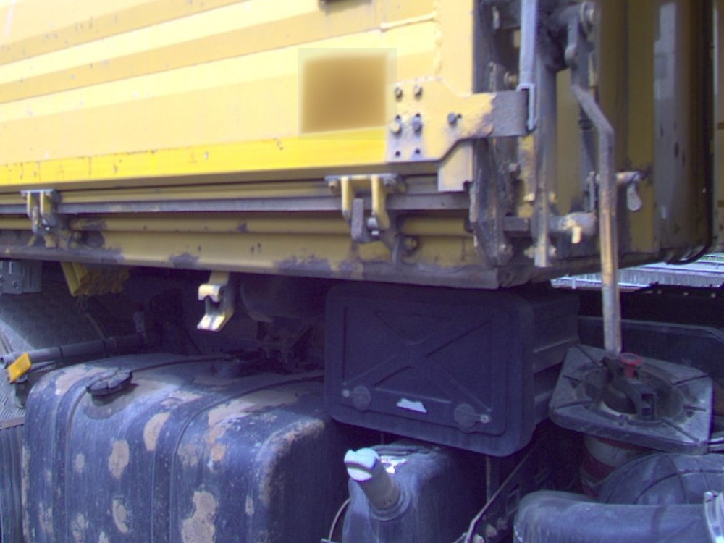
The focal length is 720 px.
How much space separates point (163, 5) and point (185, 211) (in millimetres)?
428

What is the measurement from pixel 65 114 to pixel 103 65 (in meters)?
0.17

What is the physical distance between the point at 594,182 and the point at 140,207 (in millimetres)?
882

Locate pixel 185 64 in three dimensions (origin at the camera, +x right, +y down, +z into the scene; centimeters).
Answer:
(-44, -50, 175)

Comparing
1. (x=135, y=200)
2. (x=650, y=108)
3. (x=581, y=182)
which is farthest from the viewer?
(x=135, y=200)

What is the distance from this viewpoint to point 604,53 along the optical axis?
4.33ft

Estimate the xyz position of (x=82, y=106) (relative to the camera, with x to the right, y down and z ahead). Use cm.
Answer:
(-74, -42, 182)

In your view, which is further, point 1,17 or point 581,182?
point 1,17

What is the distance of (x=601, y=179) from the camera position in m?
1.07

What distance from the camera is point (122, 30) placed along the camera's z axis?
1.74m

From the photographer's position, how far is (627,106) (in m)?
1.30

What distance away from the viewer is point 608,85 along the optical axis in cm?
131

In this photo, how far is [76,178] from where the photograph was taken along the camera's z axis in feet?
5.05

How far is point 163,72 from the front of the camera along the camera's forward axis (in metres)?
1.79

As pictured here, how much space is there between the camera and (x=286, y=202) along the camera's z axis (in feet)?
4.44

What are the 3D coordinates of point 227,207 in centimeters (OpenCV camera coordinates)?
(-28, -13, 145)

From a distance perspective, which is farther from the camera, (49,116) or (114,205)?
(49,116)

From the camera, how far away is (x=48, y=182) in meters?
1.83

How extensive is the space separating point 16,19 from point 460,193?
3.46 feet

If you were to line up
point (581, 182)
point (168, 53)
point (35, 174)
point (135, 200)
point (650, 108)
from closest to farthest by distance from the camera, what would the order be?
point (581, 182) → point (650, 108) → point (135, 200) → point (168, 53) → point (35, 174)

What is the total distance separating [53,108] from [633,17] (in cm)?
140

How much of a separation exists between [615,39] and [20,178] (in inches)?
56.1

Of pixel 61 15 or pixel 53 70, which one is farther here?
pixel 53 70
